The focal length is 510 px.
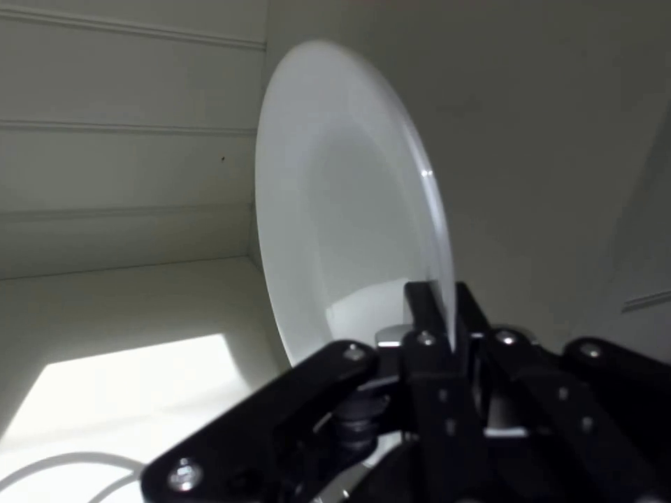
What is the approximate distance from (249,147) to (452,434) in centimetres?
35.2

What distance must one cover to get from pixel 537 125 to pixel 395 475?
14.0 cm

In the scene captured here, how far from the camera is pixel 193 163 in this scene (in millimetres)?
393

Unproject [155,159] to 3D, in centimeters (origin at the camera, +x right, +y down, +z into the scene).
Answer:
(-13.1, -6.7, 37.7)

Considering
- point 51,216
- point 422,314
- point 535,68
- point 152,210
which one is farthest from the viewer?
point 152,210

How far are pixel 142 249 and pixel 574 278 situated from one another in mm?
326

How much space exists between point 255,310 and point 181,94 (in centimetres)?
16.4

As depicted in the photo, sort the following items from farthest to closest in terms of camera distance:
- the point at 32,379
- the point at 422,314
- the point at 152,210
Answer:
the point at 152,210
the point at 32,379
the point at 422,314

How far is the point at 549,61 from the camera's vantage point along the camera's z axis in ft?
0.567

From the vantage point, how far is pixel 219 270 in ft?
1.385

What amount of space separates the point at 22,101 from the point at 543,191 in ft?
1.023

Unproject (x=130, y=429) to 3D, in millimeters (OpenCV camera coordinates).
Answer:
(-105, 91, 264)

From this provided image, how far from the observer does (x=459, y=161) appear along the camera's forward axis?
0.708 feet

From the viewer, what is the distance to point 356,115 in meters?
0.194

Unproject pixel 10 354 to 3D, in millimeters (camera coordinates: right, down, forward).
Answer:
(-186, 59, 297)

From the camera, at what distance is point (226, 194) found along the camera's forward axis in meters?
0.416

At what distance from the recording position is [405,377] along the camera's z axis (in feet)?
0.368

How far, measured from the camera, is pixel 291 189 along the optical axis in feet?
0.816

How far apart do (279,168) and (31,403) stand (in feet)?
0.583

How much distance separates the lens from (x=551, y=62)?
17.3 centimetres

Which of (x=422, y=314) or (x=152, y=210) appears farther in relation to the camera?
(x=152, y=210)

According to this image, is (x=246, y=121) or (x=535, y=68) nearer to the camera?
(x=535, y=68)

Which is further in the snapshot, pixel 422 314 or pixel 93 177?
pixel 93 177
